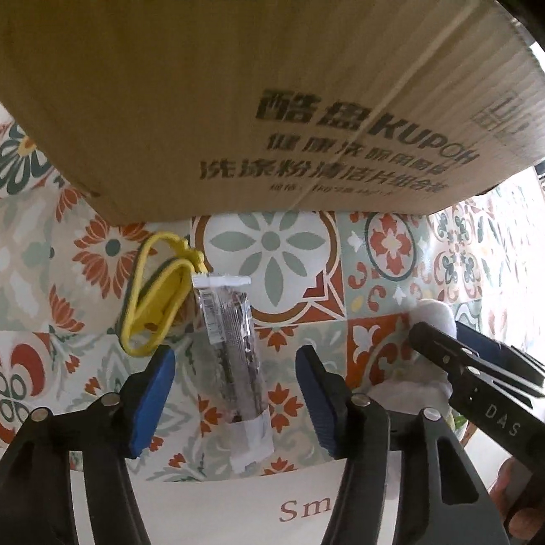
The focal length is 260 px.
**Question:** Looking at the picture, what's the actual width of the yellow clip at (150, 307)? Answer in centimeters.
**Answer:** Approximately 2.7 centimeters.

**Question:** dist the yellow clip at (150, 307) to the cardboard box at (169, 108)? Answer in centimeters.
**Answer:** Approximately 8.9 centimeters.

